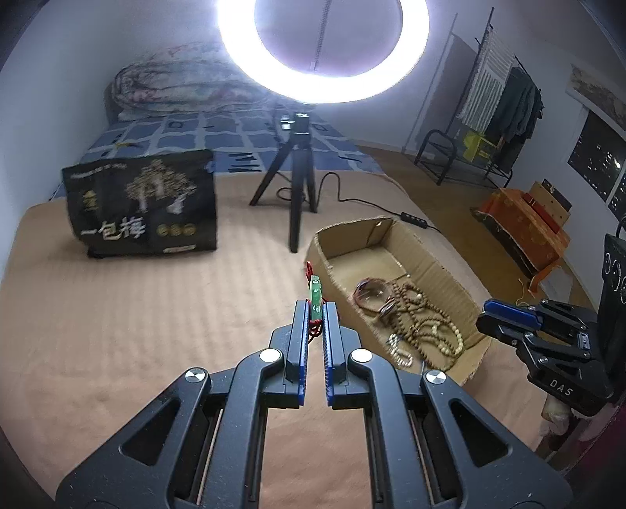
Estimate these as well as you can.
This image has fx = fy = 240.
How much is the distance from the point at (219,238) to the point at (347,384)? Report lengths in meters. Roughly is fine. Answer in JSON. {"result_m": 0.33}
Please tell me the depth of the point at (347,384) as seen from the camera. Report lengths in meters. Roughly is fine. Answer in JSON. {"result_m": 0.07}
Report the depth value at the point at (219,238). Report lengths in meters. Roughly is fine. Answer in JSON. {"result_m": 0.35}
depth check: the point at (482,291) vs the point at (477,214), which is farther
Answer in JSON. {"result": "point at (477,214)"}
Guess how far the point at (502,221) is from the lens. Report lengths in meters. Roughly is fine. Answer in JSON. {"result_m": 1.28}
